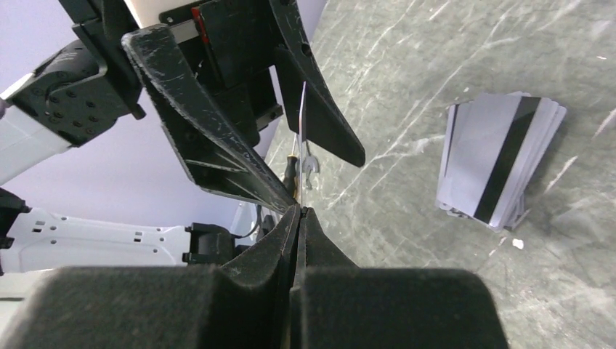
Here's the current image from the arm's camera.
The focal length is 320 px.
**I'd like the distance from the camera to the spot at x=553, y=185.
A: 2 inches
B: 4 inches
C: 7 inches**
C

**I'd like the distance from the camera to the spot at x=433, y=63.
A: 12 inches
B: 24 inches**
A

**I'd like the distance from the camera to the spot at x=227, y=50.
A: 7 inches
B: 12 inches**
A

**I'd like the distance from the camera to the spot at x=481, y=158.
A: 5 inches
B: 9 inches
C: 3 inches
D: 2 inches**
B

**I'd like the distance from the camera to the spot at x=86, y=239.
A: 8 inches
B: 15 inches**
B

